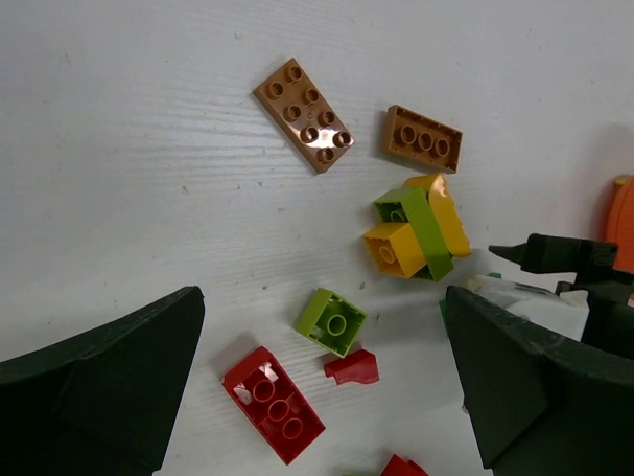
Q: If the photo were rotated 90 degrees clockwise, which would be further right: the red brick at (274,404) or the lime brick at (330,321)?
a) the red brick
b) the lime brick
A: b
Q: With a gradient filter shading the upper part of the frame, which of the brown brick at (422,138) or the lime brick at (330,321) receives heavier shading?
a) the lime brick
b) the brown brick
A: b
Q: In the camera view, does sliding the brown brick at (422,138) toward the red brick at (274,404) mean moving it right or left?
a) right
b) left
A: b
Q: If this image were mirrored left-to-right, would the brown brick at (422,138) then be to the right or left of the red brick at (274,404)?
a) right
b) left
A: b
